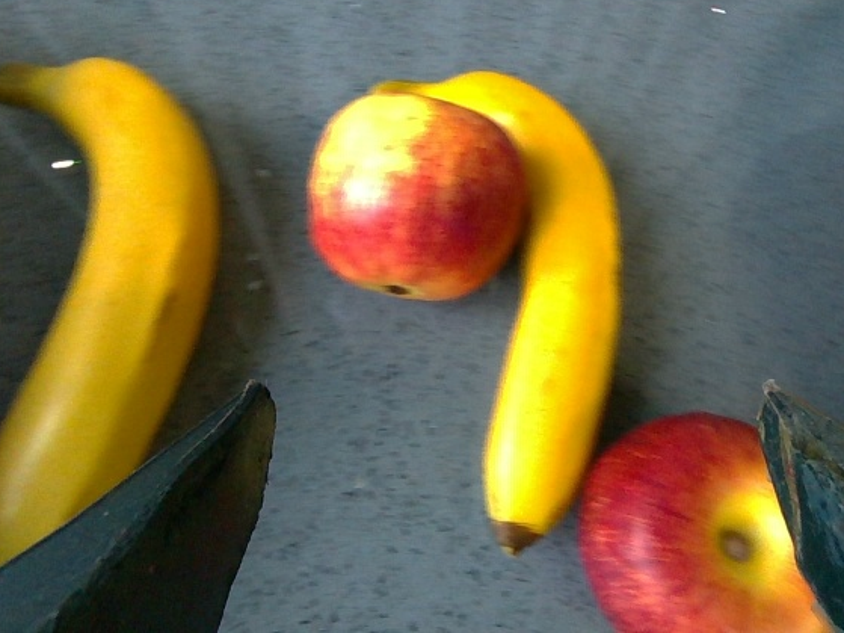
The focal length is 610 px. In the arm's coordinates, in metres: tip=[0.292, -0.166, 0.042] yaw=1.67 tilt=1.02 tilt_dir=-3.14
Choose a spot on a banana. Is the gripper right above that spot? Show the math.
Banana: at (91, 402)
Where the gripper would land: (420, 504)
Error right in the picture ≈ -0.103 m
Error up in the picture ≈ 0.020 m
Picture right, in the arm's axes = (cos(yaw), sin(yaw)) = (cos(1.67), sin(1.67)) = (-0.099, 0.995)
Picture up, in the arm's axes = (-sin(yaw), cos(yaw)) = (-0.995, -0.099)
Move = error right · picture right + error up · picture up = -0.103 · (-0.099, 0.995) + 0.020 · (-0.995, -0.099) = (-0.010, -0.104) m
New position = tip + move = (0.292, -0.166) + (-0.010, -0.104) = (0.282, -0.270) m
Length of the move = √((-0.010)² + (-0.104)²) = 0.104 m
Lined up (within 0.02 m)? 0.104 ≥ 0.02, so no
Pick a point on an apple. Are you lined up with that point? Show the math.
Apple: at (417, 180)
Where the gripper would land: (420, 504)
Error right in the picture ≈ -0.014 m
Error up in the picture ≈ 0.081 m
Picture right, in the arm's axes = (cos(yaw), sin(yaw)) = (cos(1.67), sin(1.67)) = (-0.099, 0.995)
Picture up, in the arm's axes = (-sin(yaw), cos(yaw)) = (-0.995, -0.099)
Move = error right · picture right + error up · picture up = -0.014 · (-0.099, 0.995) + 0.081 · (-0.995, -0.099) = (-0.079, -0.022) m
New position = tip + move = (0.292, -0.166) + (-0.079, -0.022) = (0.213, -0.188) m
Length of the move = √((-0.079)² + (-0.022)²) = 0.082 m
Lined up (within 0.02 m)? 0.082 ≥ 0.02, so no
